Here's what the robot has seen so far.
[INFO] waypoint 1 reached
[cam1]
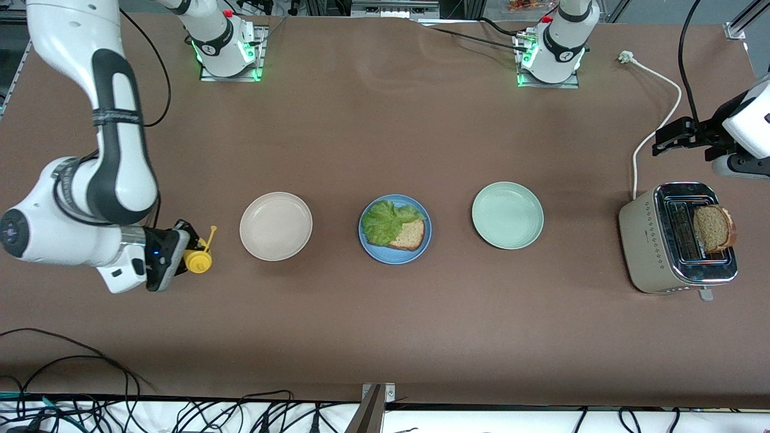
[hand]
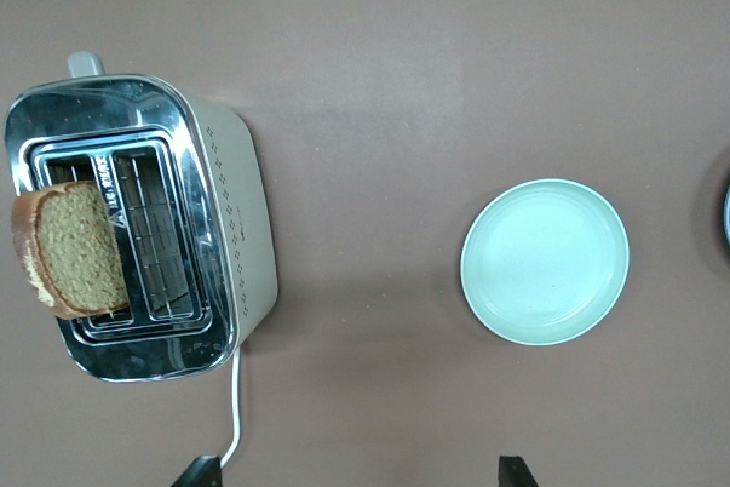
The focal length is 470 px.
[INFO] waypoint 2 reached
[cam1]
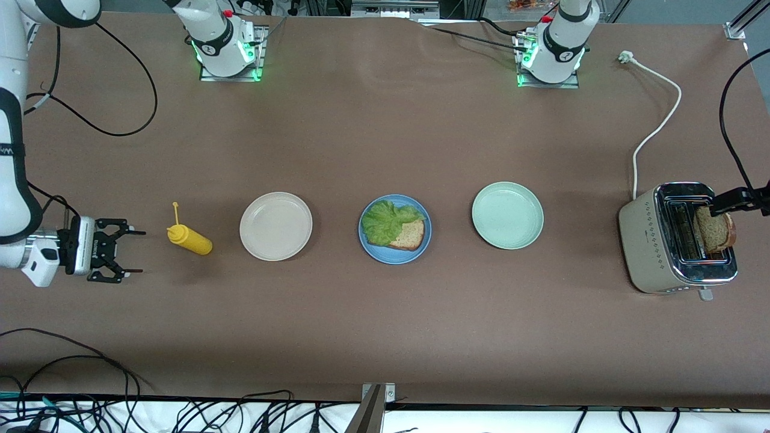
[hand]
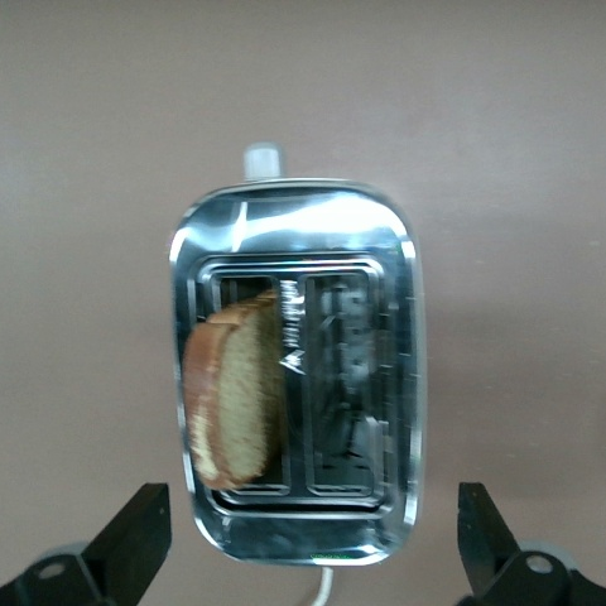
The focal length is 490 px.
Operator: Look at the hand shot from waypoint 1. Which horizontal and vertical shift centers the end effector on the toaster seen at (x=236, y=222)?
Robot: 5.1 inches left, 3.9 inches up
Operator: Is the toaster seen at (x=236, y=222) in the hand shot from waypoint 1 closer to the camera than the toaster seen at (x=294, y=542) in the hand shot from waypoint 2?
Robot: Nope
